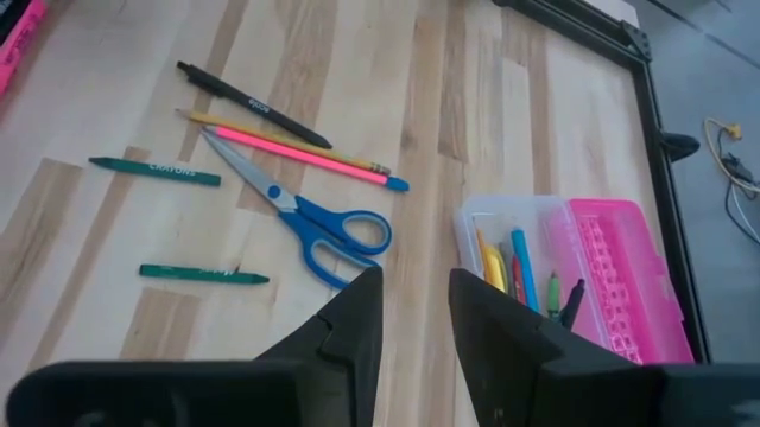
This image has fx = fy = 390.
[INFO] lens-to-pink highlighter at (x=21, y=25) distance: 286 mm
[INFO] lens-to-pink pencil at (x=392, y=183) distance: 367 mm
[INFO] lens-to-scissors distance: 322 mm
[INFO] lens-to-black pen at (x=202, y=78) distance: 325 mm
[INFO] lens-to-yellow pencil at (x=202, y=118) distance: 317 mm
[INFO] planar TCP move to the pink highlighter at (x=21, y=25): left by 277 mm, up by 87 mm
